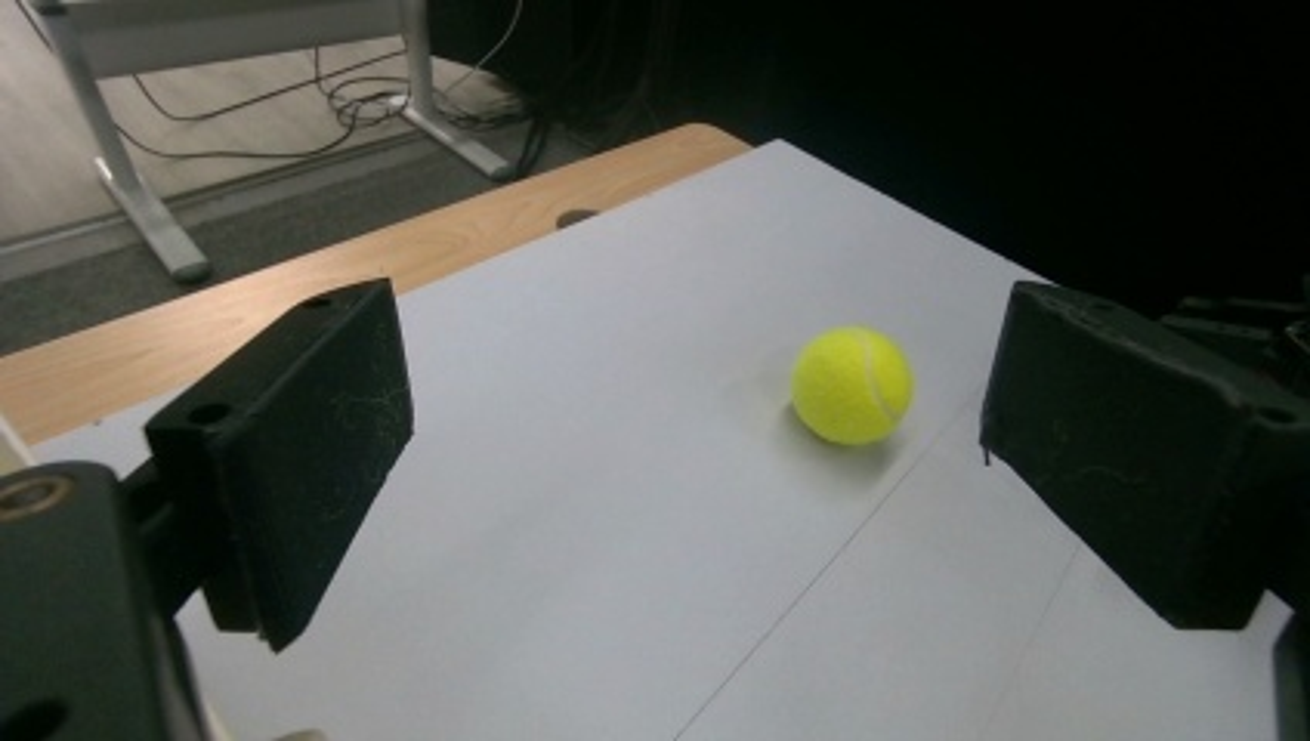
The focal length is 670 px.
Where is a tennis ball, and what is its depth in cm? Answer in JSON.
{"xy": [854, 378], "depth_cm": 35.3}
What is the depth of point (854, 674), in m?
0.295
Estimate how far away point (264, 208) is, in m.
1.617
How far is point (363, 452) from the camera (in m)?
0.085
